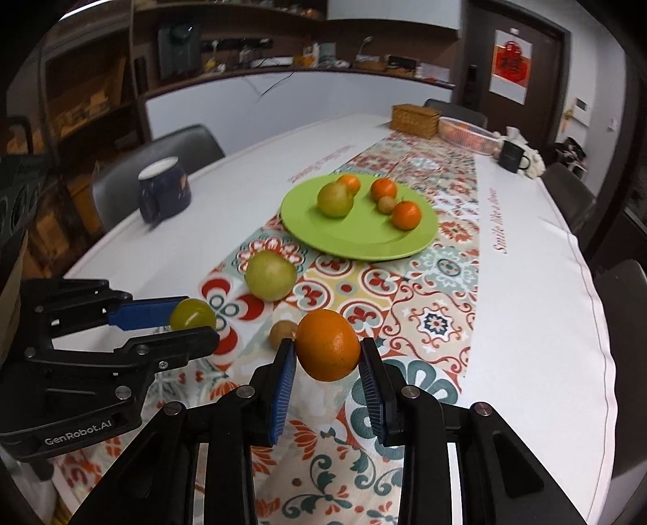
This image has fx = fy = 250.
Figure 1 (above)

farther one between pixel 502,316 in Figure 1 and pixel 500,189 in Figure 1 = Pixel 500,189 in Figure 1
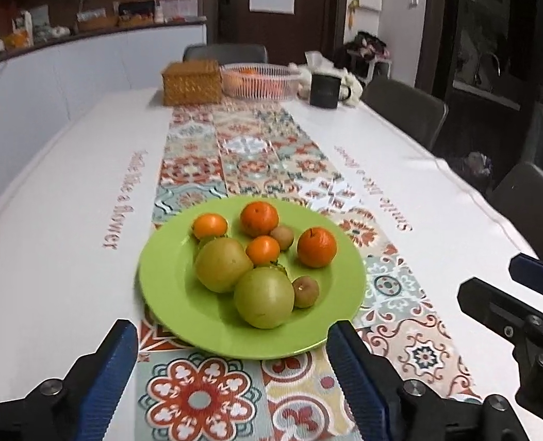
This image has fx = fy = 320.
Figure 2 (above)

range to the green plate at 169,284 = 0.271 m
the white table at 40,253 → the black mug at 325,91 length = 0.785 m
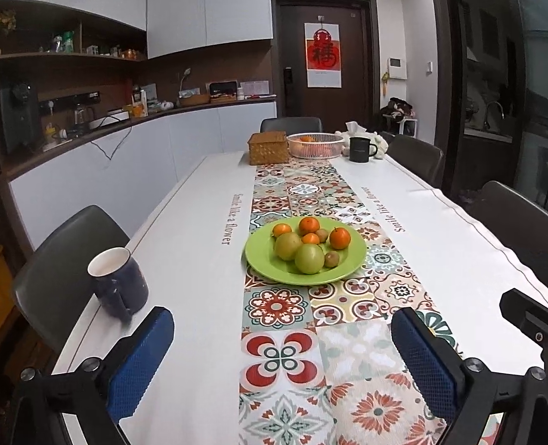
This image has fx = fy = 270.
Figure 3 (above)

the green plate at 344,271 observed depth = 0.403 m
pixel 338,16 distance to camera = 1.918 m
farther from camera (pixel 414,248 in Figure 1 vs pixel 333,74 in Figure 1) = Pixel 333,74 in Figure 1
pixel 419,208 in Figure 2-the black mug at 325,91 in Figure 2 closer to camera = Pixel 419,208 in Figure 2
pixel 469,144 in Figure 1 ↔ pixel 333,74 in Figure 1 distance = 1.393 m
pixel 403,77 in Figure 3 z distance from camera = 2.010 m
